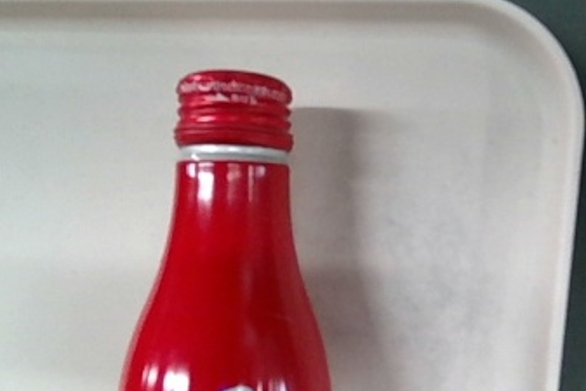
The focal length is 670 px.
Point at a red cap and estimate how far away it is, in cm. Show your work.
Position in the image: (228, 106)
Edge pixels: (180, 106), (290, 111)
Size in the image = sqrt((290 - 180)**2 + (111 - 106)**2) = 110 px
True size ~ 2.5 cm
Distance from the camera = focal length * true size / size in the image = 670 * 2.5 / 110 = 15.2 cm
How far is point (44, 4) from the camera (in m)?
0.21
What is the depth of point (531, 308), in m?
0.18
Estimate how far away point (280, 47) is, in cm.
19.9
